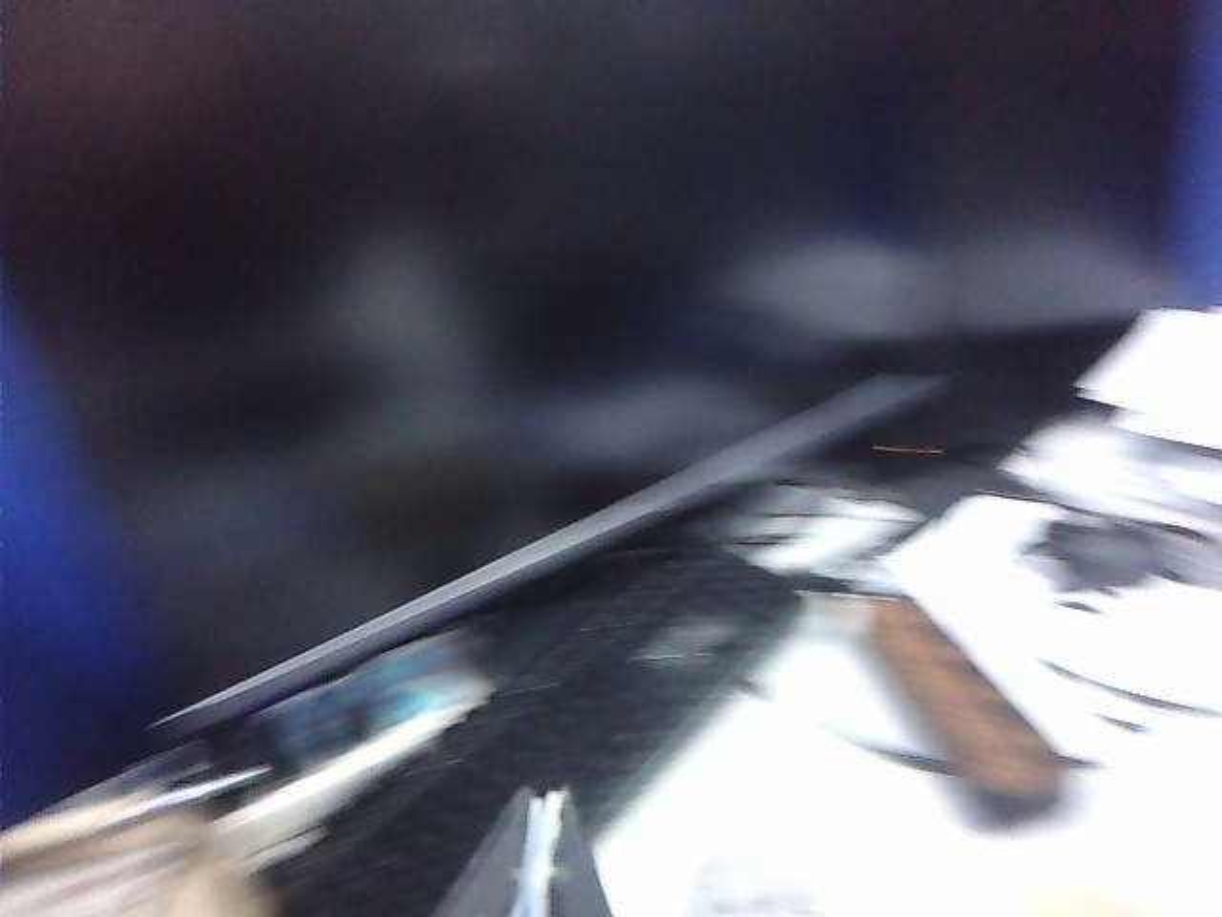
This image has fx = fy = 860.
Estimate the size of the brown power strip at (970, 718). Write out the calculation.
Actual span: about 19.3 cm
Opposite edges: (875, 598), (1043, 809)
Span in the image = sqrt((1043 - 875)^2 + (809 - 598)^2) = 270 px
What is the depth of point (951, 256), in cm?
70.2
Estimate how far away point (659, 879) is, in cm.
51.3
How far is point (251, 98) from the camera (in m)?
0.38
